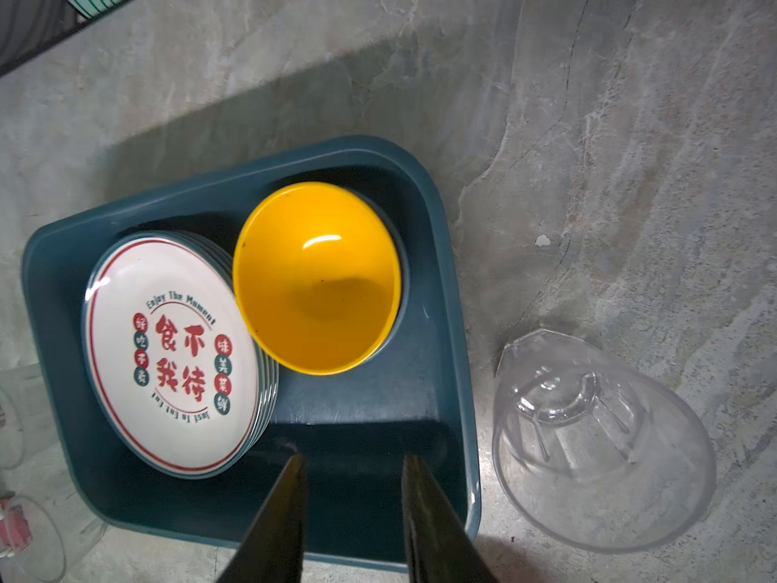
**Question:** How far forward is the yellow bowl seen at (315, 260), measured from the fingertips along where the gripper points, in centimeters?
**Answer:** 15.3

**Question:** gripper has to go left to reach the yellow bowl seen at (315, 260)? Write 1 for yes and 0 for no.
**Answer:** 1

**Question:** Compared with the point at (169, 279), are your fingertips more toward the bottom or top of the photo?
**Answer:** bottom

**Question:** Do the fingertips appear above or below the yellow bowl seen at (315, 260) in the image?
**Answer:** below

